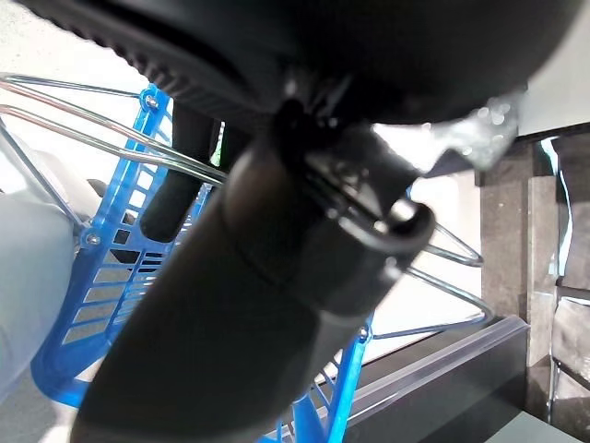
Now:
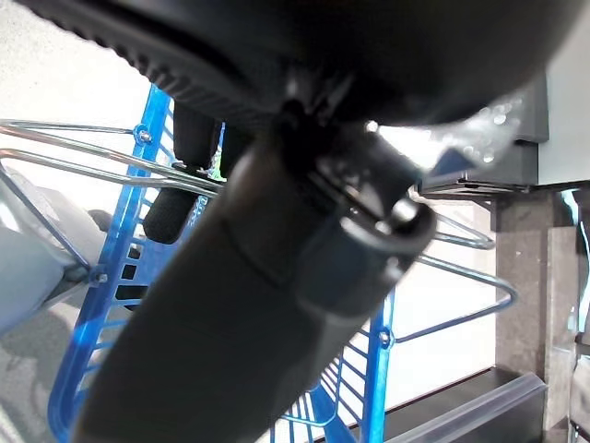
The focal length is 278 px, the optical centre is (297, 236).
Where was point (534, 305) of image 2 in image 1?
[516, 253]
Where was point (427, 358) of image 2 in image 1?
[416, 308]
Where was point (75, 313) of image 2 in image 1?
hidden
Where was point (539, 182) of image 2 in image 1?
[519, 133]
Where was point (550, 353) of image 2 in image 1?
[532, 296]
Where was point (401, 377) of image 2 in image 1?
[393, 325]
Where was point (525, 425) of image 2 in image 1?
[509, 361]
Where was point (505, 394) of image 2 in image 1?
[489, 335]
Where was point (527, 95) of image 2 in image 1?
hidden
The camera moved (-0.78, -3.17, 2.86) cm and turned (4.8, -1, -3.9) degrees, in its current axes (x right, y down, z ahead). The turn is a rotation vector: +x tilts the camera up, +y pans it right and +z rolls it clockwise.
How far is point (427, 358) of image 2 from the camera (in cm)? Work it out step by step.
Same point in image 1: (416, 308)
Lens distortion: small
Corrected for the turn = (416, 308) rotated by (-4.8, 1, 3.9) degrees = (419, 343)
Disparity in y = 343 − 358 = -15 px
Pixels from centre = 343 − 236 = 107 px
Depth = (focal length × move down − pixels from centre × move ahead) / disparity = (278 × (-3.17) − 107 × 2.86) / (-15) = (-881.26 − 306.02) / (-15) = -1187.28 / (-15) = 79.2 cm
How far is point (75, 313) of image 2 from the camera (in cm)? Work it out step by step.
Same point in image 1: hidden, so can't triangulate
Estimated depth ≈ 44.5 cm
